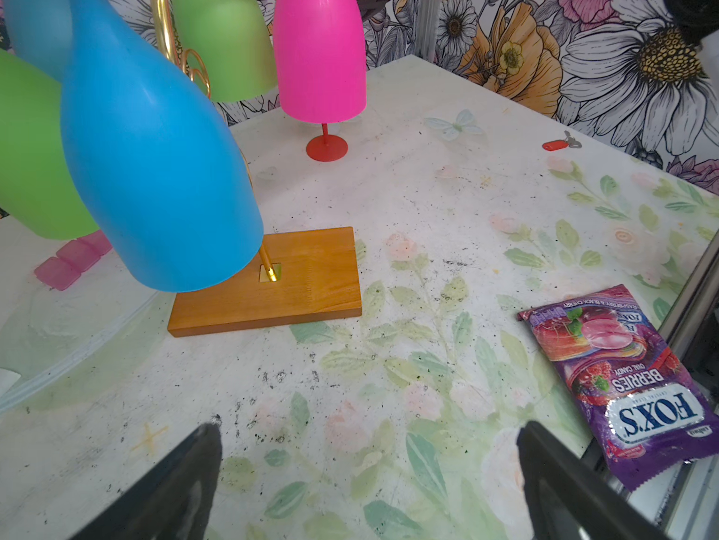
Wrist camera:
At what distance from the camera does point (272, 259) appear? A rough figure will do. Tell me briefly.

The distance between the lens and point (272, 259) is 0.40 meters.

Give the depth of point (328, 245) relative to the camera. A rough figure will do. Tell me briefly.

Point (328, 245) lies at roughly 0.41 meters from the camera.

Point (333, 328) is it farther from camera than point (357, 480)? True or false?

true

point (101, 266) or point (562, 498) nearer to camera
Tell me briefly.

Between point (562, 498) and point (101, 266), the nearer to the camera turns out to be point (562, 498).

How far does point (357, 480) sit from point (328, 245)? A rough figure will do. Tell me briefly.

A string stretched from point (328, 245) to point (357, 480) would measure 0.24 meters.

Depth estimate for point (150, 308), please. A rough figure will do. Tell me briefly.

In this image, the depth of point (150, 308) is roughly 0.39 meters.

